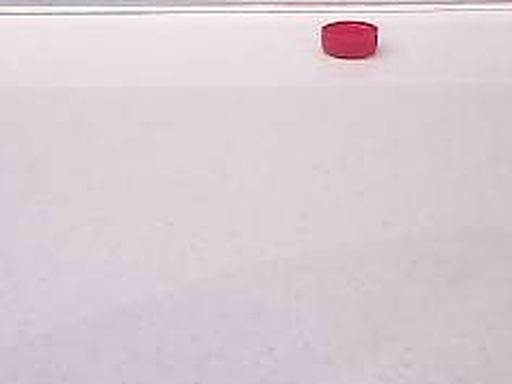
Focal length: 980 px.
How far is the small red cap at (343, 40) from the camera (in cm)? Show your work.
Real span ≈ 3.1 cm
Endpoints: (322, 40), (376, 40)
Span in the image = 376 − 322 = 54 px
Depth = focal length × real span ÷ span in the image = 980 × 3.1 ÷ 54 = 56.3 cm
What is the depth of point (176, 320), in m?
0.332
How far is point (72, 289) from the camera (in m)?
0.349
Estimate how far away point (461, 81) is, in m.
0.530
